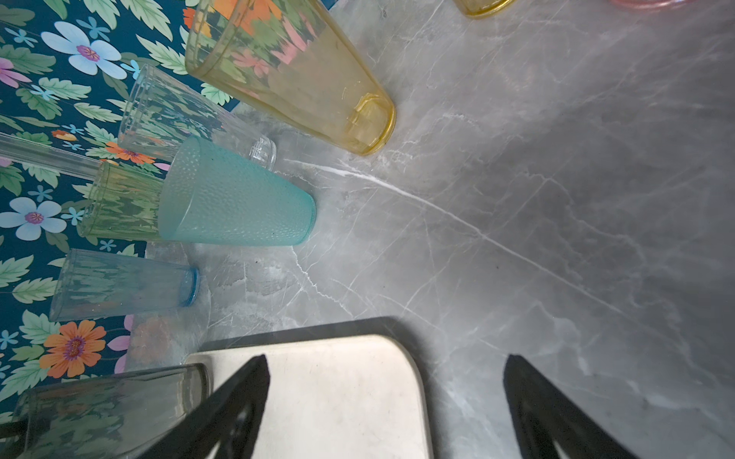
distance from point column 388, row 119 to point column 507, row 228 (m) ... 0.13
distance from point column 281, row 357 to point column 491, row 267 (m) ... 0.22
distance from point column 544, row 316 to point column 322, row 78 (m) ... 0.19
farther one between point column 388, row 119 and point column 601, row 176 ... point column 388, row 119
